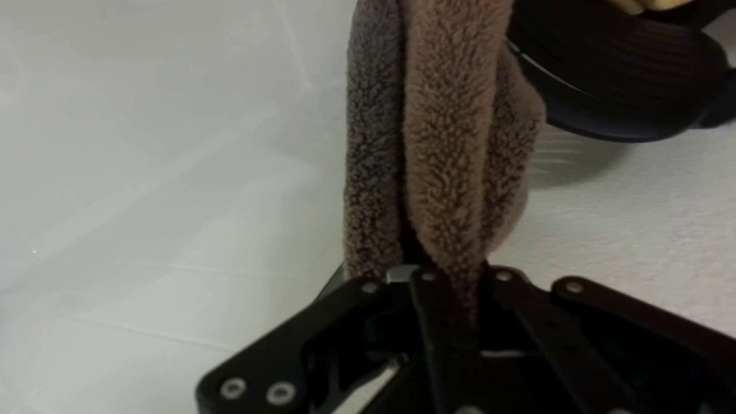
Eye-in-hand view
- The point at [69, 346] is how far from the camera, in centimetres?
- 52.4 cm
- Of the two, the point at [249, 113] and the point at [122, 198], which is closest to the camera?
- the point at [122, 198]
- I want to know how far the point at [664, 205] is from the camera. [centimetres]
- 40.9 cm
- the point at [691, 58] vs the point at [695, 228], which is further away
- the point at [691, 58]
- the point at [704, 340] further than 5.6 cm from cam
Return a boolean.
- true
